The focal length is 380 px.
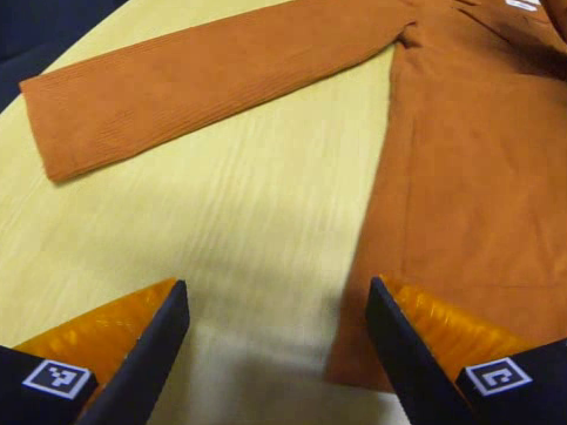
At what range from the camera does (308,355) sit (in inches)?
6.29

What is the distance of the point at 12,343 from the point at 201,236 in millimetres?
122

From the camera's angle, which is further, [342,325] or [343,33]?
[343,33]

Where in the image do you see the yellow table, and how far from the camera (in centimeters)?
[190,223], 19.3 centimeters

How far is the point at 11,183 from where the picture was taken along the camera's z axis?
188 millimetres

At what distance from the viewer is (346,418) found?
0.142m

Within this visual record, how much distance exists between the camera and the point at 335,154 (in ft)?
0.752

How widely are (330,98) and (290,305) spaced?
0.171m

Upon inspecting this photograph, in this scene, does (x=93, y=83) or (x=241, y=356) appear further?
(x=93, y=83)

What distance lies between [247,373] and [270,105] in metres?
0.193

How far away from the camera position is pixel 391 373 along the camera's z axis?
119 mm

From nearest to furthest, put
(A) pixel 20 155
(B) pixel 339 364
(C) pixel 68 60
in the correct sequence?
(B) pixel 339 364 → (A) pixel 20 155 → (C) pixel 68 60

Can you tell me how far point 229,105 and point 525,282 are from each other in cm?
22.6

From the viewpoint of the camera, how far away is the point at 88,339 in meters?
0.100

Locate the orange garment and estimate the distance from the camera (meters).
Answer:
(530, 200), 0.210 meters

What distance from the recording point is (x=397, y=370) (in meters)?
0.114

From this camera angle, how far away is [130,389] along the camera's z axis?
8.6 cm

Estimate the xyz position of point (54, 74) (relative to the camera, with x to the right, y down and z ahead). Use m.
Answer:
(-0.185, -0.115, 0.240)

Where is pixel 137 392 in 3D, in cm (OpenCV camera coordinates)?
(-4.0, 6.1, 9.0)
